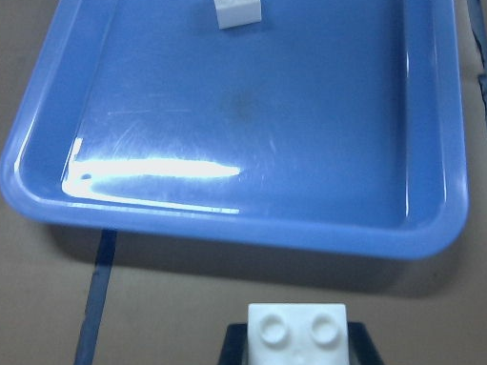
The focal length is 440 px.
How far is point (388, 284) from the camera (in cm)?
25.3
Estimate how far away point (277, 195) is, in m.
0.276
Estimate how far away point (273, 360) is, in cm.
13.5
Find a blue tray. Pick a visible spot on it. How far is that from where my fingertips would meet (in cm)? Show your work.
Where the fingertips would meet: at (294, 351), depth: about 16.0 cm
Blue tray: at (303, 129), depth: about 29.4 cm
Ahead = object depth - fingertip depth = 29.4 - 16.0 = 13.4 cm
Right of the fingertips: about 1.6 cm
Down from the fingertips: about -9.9 cm
Straight-line distance = sqrt(ahead^2 + right^2 + down^2) = sqrt(13.4^2 + 1.6^2 + (-9.9)^2) = 16.7 cm
